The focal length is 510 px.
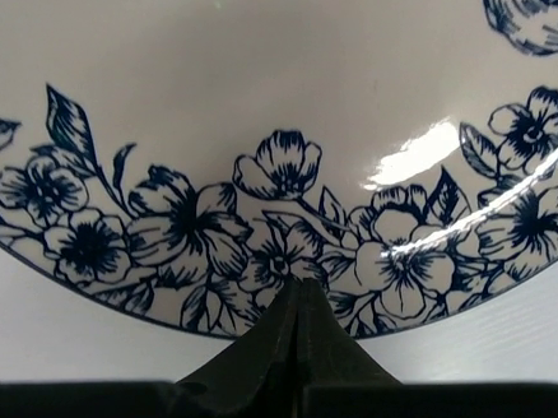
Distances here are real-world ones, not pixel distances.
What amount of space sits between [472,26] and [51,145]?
0.115 m

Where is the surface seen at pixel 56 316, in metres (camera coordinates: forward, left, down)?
(0.175, 0.075, 0.037)

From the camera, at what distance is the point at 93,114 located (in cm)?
13.6

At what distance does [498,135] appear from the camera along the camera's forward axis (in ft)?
0.464

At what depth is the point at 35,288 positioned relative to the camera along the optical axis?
0.558 feet

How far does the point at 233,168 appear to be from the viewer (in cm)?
14.5

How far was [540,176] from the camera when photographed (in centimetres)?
14.3

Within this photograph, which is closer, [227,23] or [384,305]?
[227,23]

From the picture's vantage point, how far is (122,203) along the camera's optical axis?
0.144 metres

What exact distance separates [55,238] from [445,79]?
11.4 centimetres

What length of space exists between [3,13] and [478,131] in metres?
0.126

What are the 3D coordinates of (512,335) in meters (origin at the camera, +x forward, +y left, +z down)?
(0.187, -0.091, 0.049)

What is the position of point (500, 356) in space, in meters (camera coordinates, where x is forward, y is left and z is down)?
(0.191, -0.088, 0.059)

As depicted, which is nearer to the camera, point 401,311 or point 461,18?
point 461,18

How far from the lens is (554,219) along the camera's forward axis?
0.466 feet

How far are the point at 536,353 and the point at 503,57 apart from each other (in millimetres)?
123

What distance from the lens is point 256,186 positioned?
147 mm

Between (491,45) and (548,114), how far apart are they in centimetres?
2.7

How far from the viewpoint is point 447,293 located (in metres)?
0.150

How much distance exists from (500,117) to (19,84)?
0.128 meters
